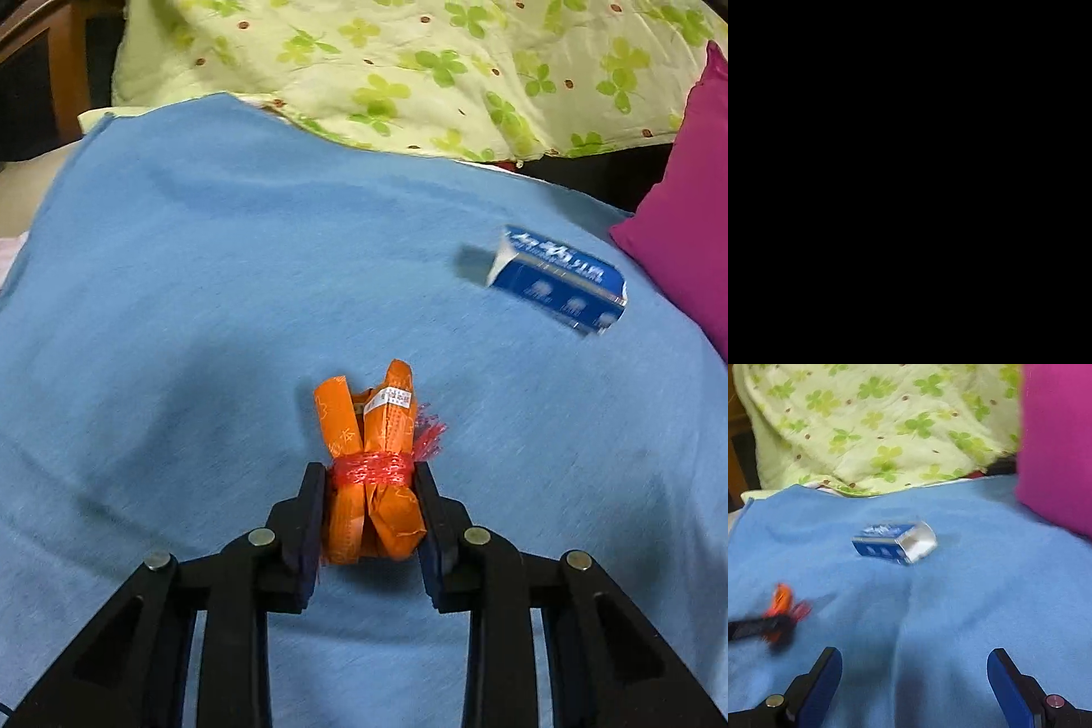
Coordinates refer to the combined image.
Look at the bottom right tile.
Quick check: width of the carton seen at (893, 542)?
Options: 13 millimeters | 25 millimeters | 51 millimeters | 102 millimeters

51 millimeters

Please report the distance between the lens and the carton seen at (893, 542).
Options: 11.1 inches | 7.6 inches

11.1 inches

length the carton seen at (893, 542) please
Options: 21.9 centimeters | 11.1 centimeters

11.1 centimeters

